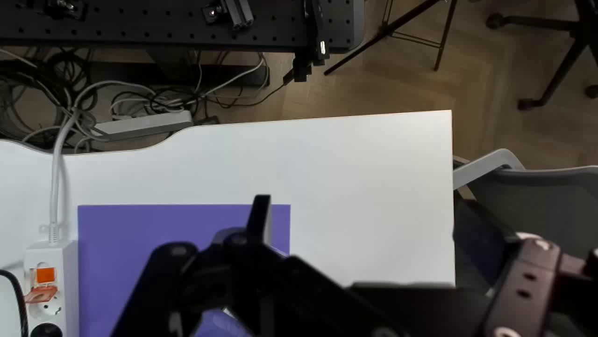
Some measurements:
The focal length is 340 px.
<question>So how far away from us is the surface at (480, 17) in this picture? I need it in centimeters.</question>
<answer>Approx. 153.5 cm</answer>
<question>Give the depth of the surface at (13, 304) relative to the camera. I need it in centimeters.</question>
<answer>Approx. 49.7 cm</answer>
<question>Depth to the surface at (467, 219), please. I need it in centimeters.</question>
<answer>Approx. 14.8 cm</answer>
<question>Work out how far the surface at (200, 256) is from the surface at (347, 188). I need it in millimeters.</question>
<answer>Approx. 515 mm</answer>
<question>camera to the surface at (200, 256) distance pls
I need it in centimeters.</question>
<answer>Approx. 11.2 cm</answer>
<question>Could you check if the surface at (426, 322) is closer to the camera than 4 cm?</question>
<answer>No</answer>
